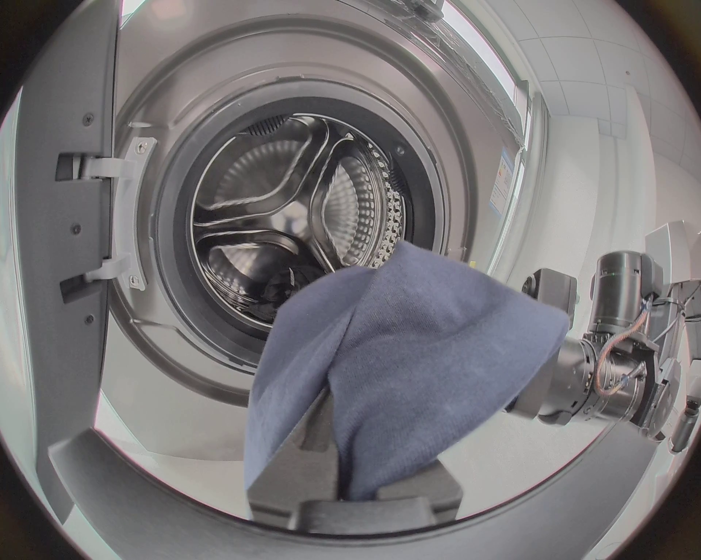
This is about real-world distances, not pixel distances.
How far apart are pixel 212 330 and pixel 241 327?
0.183 ft

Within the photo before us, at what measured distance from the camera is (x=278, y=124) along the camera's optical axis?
0.516 feet

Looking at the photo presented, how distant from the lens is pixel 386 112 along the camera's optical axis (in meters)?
0.142

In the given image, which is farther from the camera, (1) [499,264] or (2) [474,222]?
(1) [499,264]

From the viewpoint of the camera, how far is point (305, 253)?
0.461m

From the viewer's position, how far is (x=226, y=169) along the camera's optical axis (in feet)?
1.086

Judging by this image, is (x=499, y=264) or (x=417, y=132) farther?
(x=499, y=264)

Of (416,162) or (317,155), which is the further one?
(317,155)

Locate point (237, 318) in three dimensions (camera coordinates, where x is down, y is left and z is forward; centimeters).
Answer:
(5.2, 14.8, 22.4)

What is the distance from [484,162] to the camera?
0.213 metres

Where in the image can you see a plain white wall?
[578,190]

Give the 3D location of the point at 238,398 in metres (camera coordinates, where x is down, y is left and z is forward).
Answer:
(0.156, 0.145, 0.199)

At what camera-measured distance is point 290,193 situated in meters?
0.385

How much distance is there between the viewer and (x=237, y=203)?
35.7 centimetres

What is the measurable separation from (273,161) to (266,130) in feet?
0.818

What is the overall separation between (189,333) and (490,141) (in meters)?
0.456

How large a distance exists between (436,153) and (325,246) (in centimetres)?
33.9

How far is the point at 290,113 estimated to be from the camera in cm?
14.6
